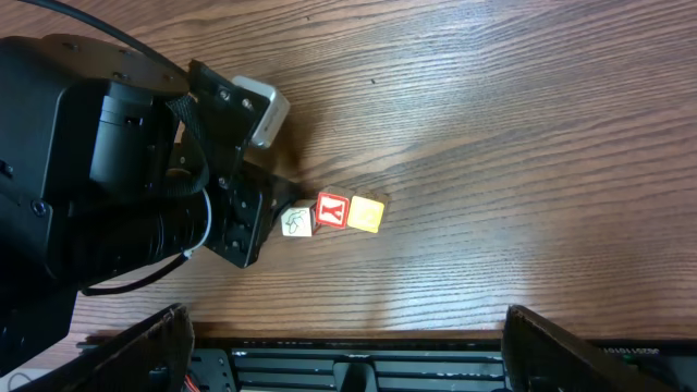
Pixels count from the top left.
Query: The red-K block is to the right of the end effector, true? Reply YES or NO.
Result: NO
Query: how much further does the gripper need to advance to be level with the red-K block
Measure in centimeters.
Result: Approx. 21.6 cm
